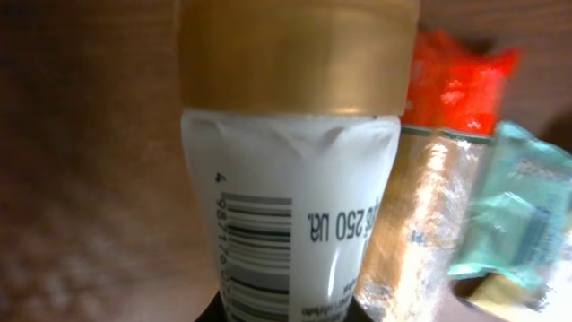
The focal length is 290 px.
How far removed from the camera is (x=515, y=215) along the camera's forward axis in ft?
0.699

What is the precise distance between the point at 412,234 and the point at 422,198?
2.8cm

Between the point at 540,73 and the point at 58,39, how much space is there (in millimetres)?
351

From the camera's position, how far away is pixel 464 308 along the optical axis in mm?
279

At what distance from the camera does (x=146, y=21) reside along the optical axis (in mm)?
186

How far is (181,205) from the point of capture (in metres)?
0.218

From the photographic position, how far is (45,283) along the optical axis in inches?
8.61

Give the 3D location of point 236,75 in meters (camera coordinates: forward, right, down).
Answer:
(0.063, -0.011, -0.018)

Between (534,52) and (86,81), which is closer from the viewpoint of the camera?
(86,81)

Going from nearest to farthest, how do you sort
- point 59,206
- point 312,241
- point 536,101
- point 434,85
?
1. point 312,241
2. point 434,85
3. point 59,206
4. point 536,101

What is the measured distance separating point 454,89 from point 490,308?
206 mm

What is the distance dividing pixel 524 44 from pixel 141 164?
30.4 cm

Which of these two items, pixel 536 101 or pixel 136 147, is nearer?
pixel 136 147

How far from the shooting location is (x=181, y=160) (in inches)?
8.27

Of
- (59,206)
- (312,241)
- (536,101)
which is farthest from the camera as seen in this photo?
(536,101)

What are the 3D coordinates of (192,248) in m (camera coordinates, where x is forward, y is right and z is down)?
(0.228, -0.073, 0.069)

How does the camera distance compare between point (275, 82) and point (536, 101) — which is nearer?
point (275, 82)

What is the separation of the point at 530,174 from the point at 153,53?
0.913 feet

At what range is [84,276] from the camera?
22.1 centimetres

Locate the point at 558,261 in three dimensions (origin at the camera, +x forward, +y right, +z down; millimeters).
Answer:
(231, 219, 81)

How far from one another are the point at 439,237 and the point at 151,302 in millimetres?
232

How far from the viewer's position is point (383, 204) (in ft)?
0.685

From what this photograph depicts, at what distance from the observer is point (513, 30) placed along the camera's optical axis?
219 mm
